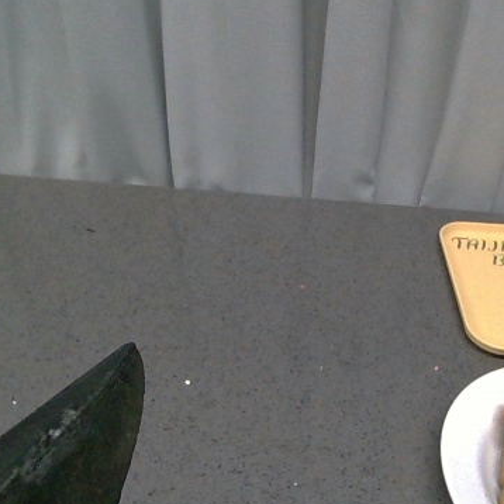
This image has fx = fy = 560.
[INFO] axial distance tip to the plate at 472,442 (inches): 7.9
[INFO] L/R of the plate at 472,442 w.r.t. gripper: right
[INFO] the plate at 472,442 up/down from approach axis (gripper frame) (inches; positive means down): 9.4
